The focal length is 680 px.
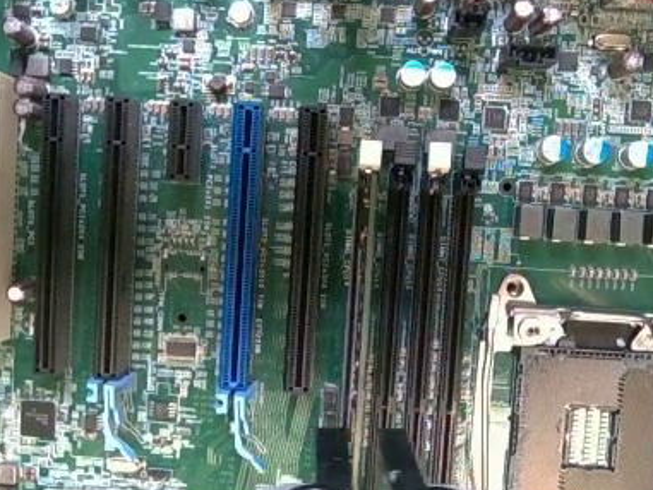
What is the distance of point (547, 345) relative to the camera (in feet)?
0.713

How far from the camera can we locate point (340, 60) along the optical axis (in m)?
0.218

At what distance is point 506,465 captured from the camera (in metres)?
0.220

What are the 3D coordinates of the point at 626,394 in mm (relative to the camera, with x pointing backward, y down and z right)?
(-218, 49, 97)

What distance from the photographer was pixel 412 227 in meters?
0.218

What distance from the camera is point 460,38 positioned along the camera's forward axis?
217mm

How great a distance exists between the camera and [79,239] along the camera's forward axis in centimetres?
22.0

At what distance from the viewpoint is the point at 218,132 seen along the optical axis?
8.63 inches

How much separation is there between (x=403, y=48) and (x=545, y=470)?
144 mm

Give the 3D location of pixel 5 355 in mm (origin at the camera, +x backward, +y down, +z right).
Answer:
(-222, 37, -108)

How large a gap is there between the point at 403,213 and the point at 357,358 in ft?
0.162

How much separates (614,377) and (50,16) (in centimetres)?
21.8

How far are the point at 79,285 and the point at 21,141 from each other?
5.1 centimetres

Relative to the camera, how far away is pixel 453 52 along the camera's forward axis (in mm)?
217

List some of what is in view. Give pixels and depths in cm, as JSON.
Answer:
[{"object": "ram", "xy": [362, 321], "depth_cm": 21.8}, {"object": "processor socket", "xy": [602, 424], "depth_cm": 21.9}, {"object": "white latch", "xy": [371, 155], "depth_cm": 20.0}]
